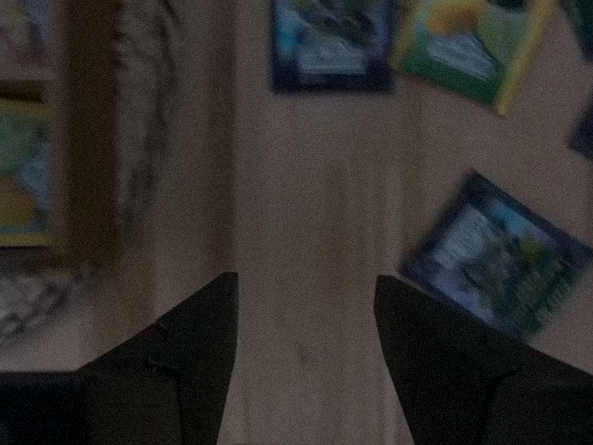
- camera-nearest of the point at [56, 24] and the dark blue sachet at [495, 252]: point at [56, 24]
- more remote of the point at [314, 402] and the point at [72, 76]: point at [314, 402]
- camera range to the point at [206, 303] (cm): 8.3
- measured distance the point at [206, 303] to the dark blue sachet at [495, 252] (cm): 17.6
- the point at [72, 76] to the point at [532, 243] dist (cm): 23.4
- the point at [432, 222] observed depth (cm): 21.4
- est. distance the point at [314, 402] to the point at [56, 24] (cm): 21.8
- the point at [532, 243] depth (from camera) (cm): 21.0
